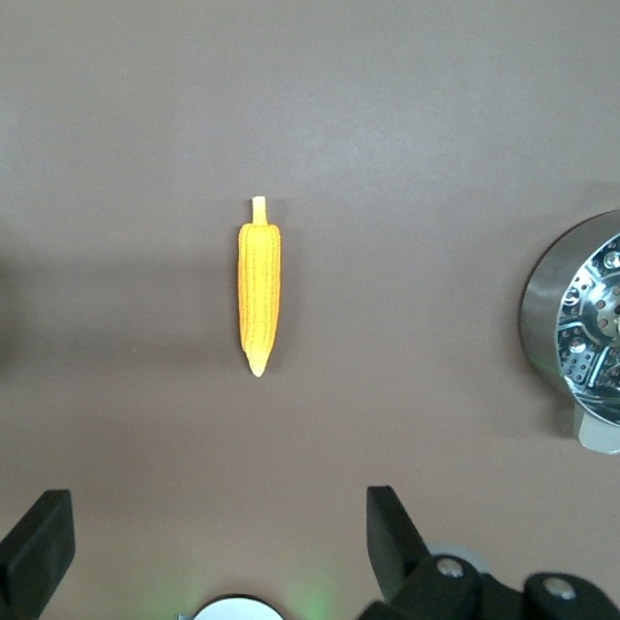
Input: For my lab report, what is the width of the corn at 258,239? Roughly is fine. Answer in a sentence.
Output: The corn at 258,239 has a width of 47 mm.
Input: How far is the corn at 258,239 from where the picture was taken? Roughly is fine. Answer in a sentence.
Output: The scene depth at the corn at 258,239 is 553 mm.
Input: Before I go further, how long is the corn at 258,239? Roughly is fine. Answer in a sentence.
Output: A ruler laid along the corn at 258,239 would read about 210 mm.
